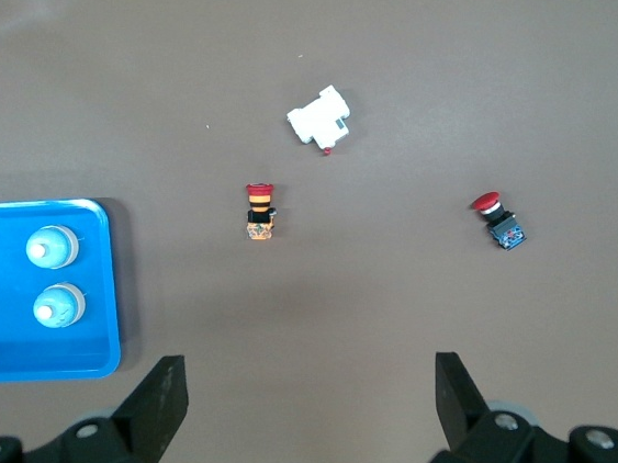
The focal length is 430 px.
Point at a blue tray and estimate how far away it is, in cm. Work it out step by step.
Pixel: (24, 350)
Edges: (47, 201), (53, 379)
Apparent span = √((53 - 47)² + (379 - 201)²) = 178 px
Real span ≈ 26.2 cm
Distance from the camera = focal length × real span / apparent span = 430 × 26.2 / 178 = 63.3 cm
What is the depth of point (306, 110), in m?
0.570
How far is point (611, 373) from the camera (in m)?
0.619
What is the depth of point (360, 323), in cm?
62.6
